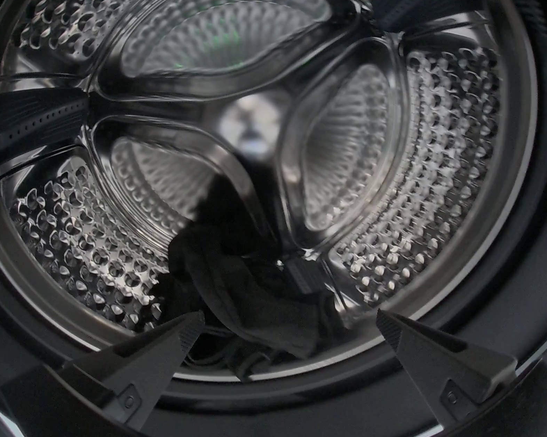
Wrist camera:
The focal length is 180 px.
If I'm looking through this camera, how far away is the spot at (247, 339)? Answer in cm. 11.8 cm
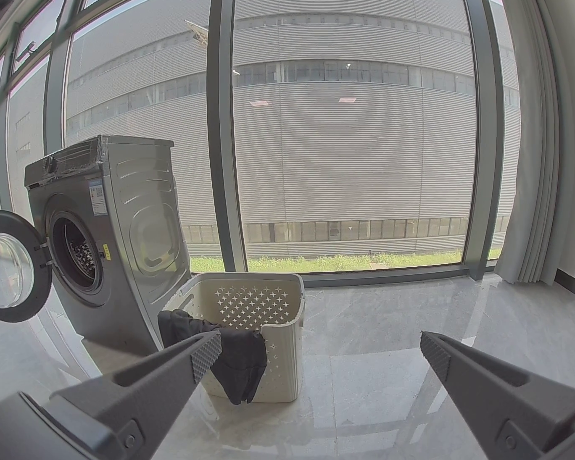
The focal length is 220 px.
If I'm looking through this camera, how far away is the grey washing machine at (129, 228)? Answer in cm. 66.1 cm
